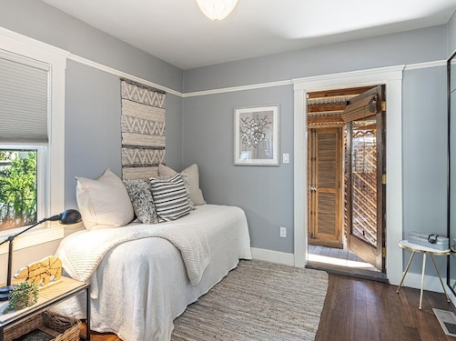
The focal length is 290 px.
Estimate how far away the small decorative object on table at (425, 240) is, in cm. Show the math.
Opposite edges: (407, 236), (449, 247)
Actual size ≈ 37.6 cm
Apparent size = √((449 − 407)² + (247 − 236)²) = 43 px
Depth = focal length × actual size / apparent size = 290 × 37.6 / 43 = 253.6 cm
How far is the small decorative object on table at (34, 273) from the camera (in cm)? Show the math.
Opposite edges: (14, 280), (61, 261)
Actual size ≈ 32.1 cm
Apparent size = √((61 − 14)² + (280 − 261)²) = 51 px
Depth = focal length × actual size / apparent size = 290 × 32.1 / 51 = 182.5 cm
